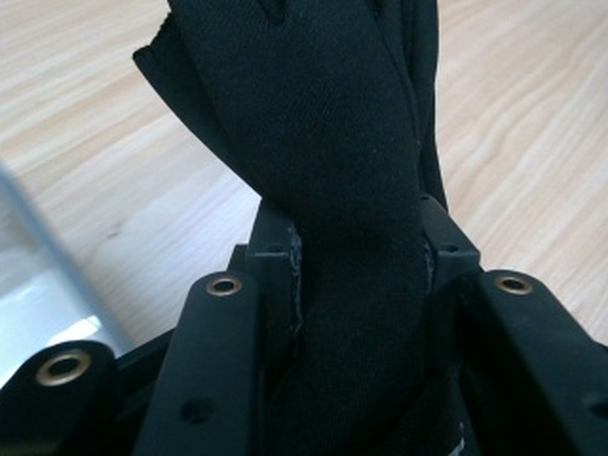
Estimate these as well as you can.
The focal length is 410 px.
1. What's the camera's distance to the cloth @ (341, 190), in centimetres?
Approximately 8.5 centimetres
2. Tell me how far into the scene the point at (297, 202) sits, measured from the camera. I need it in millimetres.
Approximately 90 millimetres
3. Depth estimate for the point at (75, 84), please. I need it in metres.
Approximately 0.302 metres
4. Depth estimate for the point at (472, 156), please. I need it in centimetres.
Approximately 30.3 centimetres
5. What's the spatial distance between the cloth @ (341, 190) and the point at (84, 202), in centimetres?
Approximately 22.9 centimetres
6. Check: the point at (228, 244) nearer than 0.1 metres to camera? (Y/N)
N
